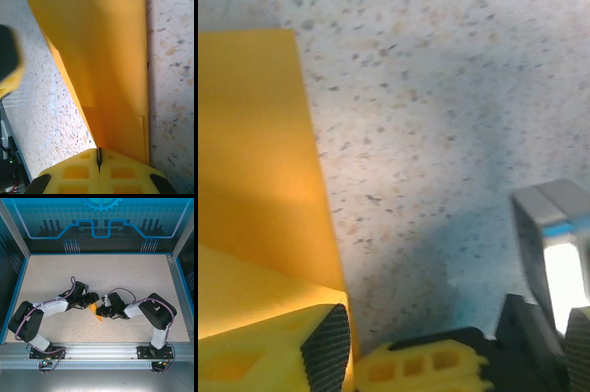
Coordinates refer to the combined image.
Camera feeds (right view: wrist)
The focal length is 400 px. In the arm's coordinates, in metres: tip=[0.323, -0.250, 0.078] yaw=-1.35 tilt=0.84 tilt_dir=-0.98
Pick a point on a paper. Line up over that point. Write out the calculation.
Paper: at (214, 167)
Spot straight below the gripper: (319, 249)
Gap right in the image ≈ -0.030 m
Gap up in the image ≈ 0.033 m
Image right, in the arm's axes = (cos(yaw), sin(yaw)) = (cos(-1.35), sin(-1.35)) = (0.219, -0.976)
Image up, in the arm's axes = (-sin(yaw), cos(yaw)) = (0.976, 0.219)
Move = gap right × image right + gap up × image up = -0.030 × (0.219, -0.976) + 0.033 × (0.976, 0.219) = (0.026, 0.037) m
Goal = tip + move = (0.323, -0.250) + (0.026, 0.037) = (0.349, -0.213) m
Length of the move = √(0.026² + 0.037²) = 0.045 m
Lined up before the move (within 0.02 m)? 0.045 ≥ 0.02, so no
